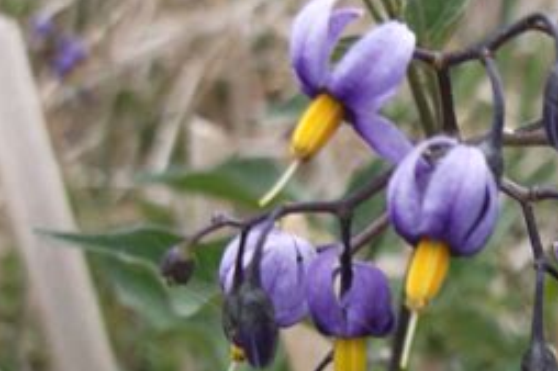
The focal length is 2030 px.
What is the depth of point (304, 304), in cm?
16.4
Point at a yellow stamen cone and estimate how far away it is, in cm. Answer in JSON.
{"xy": [422, 284], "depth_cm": 15.1}
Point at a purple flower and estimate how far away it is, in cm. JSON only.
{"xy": [352, 71], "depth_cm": 15.4}
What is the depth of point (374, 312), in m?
0.16
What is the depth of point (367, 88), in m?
0.15
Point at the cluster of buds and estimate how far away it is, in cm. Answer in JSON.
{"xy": [464, 222], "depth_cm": 14.8}
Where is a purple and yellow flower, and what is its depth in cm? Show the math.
Location: (440, 214)
Endpoints: (405, 365), (455, 141)
Size in the image = sqrt((455 - 405)**2 + (365 - 141)**2) = 230 px
True size ~ 1.7 cm
Depth = focal length * true size / size in the image = 2030 * 1.7 / 230 = 15.0 cm
